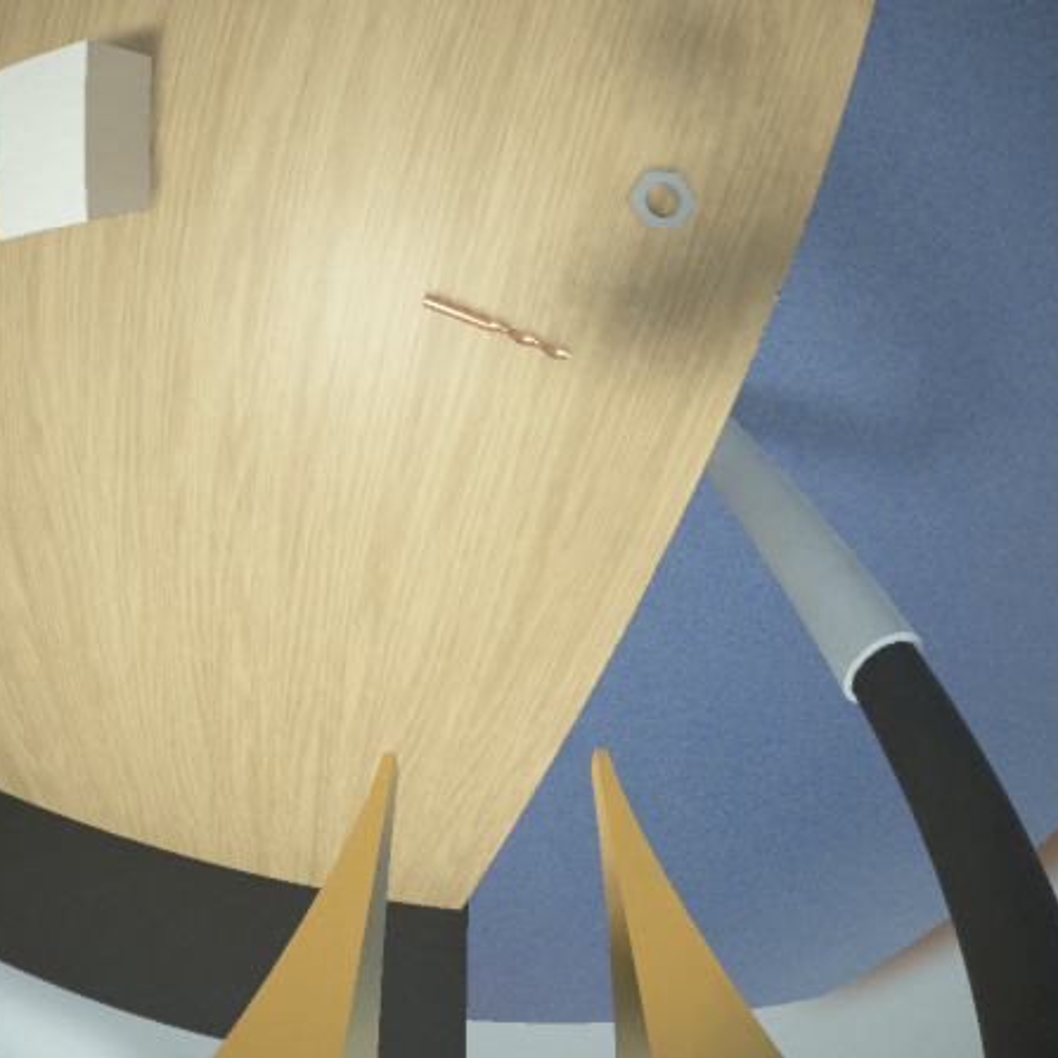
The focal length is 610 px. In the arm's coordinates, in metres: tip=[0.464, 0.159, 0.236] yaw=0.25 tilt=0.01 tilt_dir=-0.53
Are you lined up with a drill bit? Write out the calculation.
Drill bit: pixel (491, 325)
Going straight down, the gripper lands at: (486, 383)
Gap right in the picture ~ 0.003 m
Gap up in the picture ~ 0.037 m
Picture right, in the arm's axes = (cos(yaw), sin(yaw)) = (cos(0.25), sin(0.25)) = (0.969, 0.247)
Picture up, in the arm's axes = (-sin(yaw), cos(yaw)) = (-0.247, 0.969)
Move = gap right * picture right + gap up * picture up = 0.003 * (0.969, 0.247) + 0.037 * (-0.247, 0.969) = (-0.006, 0.037) m
Goal = tip + move = (0.464, 0.159) + (-0.006, 0.037) = (0.458, 0.196) m
Length of the move = sqrt((-0.006)**2 + 0.037**2) = 0.037 m
Lined up (within 0.02 m)? 0.037 >= 0.02, so no
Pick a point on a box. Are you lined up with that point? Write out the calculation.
Box: pixel (72, 138)
Going straight down, the gripper lands at: (486, 383)
Gap right in the picture ~ -0.203 m
Gap up in the picture ~ 0.176 m
Picture right, in the arm's axes = (cos(yaw), sin(yaw)) = (cos(0.25), sin(0.25)) = (0.969, 0.247)
Picture up, in the arm's axes = (-sin(yaw), cos(yaw)) = (-0.247, 0.969)
Move = gap right * picture right + gap up * picture up = -0.203 * (0.969, 0.247) + 0.176 * (-0.247, 0.969) = (-0.240, 0.120) m
Goal = tip + move = (0.464, 0.159) + (-0.240, 0.120) = (0.224, 0.279) m
Length of the move = sqrt((-0.240)**2 + 0.120**2) = 0.268 m
Lined up (within 0.02 m)? 0.268 >= 0.02, so no
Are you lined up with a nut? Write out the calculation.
Nut: pixel (675, 192)
Going straight down, the gripper lands at: (486, 383)
Gap right in the picture ~ 0.106 m
Gap up in the picture ~ 0.120 m
Picture right, in the arm's axes = (cos(yaw), sin(yaw)) = (cos(0.25), sin(0.25)) = (0.969, 0.247)
Picture up, in the arm's axes = (-sin(yaw), cos(yaw)) = (-0.247, 0.969)
Move = gap right * picture right + gap up * picture up = 0.106 * (0.969, 0.247) + 0.120 * (-0.247, 0.969) = (0.073, 0.142) m
Goal = tip + move = (0.464, 0.159) + (0.073, 0.142) = (0.537, 0.301) m
Length of the move = sqrt(0.073**2 + 0.142**2) = 0.160 m
Lined up (within 0.02 m)? 0.160 >= 0.02, so no
